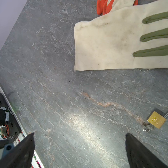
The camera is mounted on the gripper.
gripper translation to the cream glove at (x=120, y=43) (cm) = 10.4 to the right, 5.8 up, 19.9 forward
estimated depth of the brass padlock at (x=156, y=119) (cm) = 20.2
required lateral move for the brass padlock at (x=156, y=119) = right
